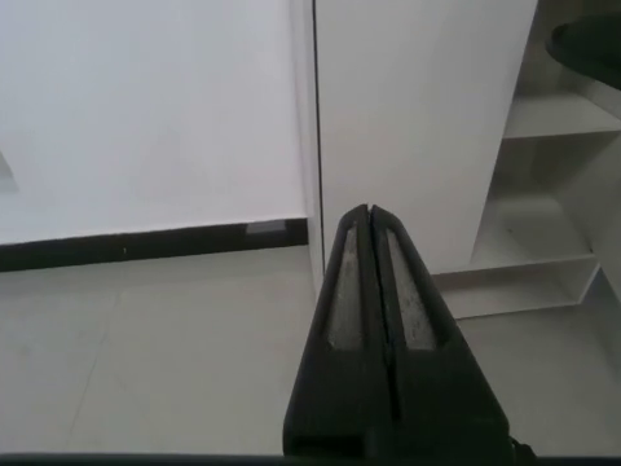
The distance from the camera to pixel (487, 251) is 69.0 cm.
Looking at pixel (172, 343) and pixel (220, 228), the one further back is pixel (220, 228).
From the lens, pixel (381, 100) is about 47.1 cm away.
The distance from the camera to pixel (105, 128) is 72.3 cm.
The estimated distance from pixel (172, 343) to pixel (381, 100) is 53.1 cm.
Seen from the camera, pixel (611, 311) lies at a depth of 74.6 cm.
